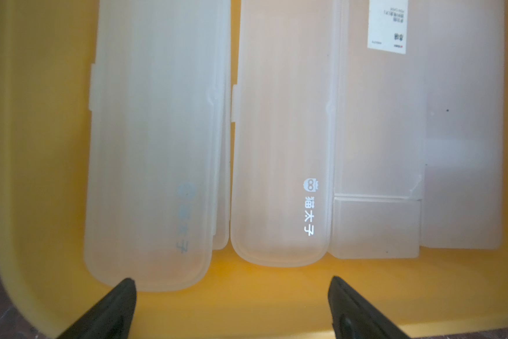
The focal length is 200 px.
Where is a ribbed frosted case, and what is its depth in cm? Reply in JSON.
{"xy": [157, 89], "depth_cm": 11.6}
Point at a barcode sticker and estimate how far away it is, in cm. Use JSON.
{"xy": [388, 15], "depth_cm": 14.7}
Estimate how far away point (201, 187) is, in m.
0.12
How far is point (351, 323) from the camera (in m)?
0.08
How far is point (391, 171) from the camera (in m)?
0.15
